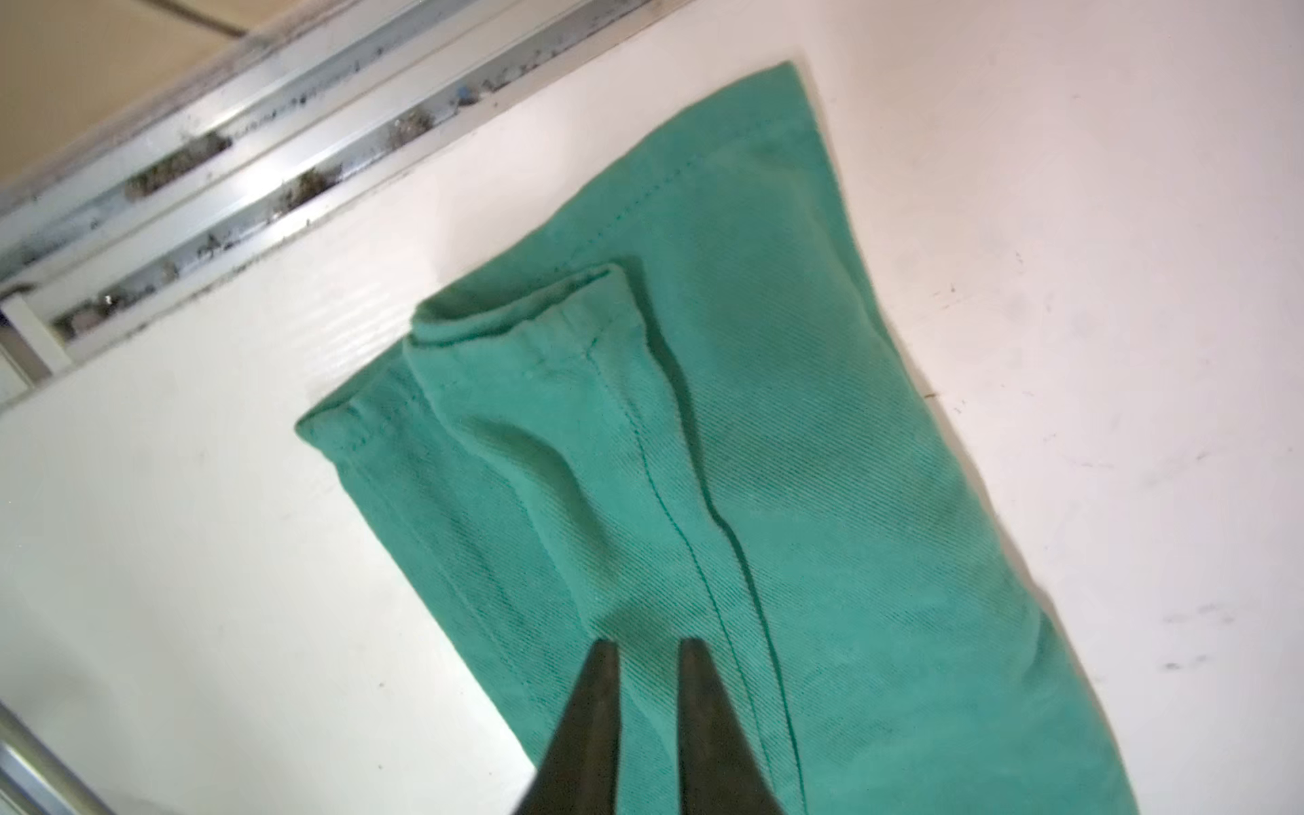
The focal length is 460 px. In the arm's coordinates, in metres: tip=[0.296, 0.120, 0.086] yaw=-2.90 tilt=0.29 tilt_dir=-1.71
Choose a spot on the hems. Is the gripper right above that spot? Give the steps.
Hems: at (516, 318)
Spot straight below the gripper: (626, 527)
Offset right in the picture ≈ -0.031 m
Offset up in the picture ≈ 0.066 m
Picture right, in the arm's axes = (cos(yaw), sin(yaw)) = (cos(-2.90), sin(-2.90)) = (-0.971, -0.239)
Picture up, in the arm's axes = (-sin(yaw), cos(yaw)) = (0.239, -0.971)
Move = offset right × picture right + offset up × picture up = -0.031 × (-0.971, -0.239) + 0.066 × (0.239, -0.971) = (0.046, -0.057) m
New position = tip + move = (0.296, 0.120) + (0.046, -0.057) = (0.342, 0.063) m
Distance to move = √(0.046² + (-0.057)²) = 0.073 m
Lined up (within 0.02 m)? 0.073 ≥ 0.02, so no
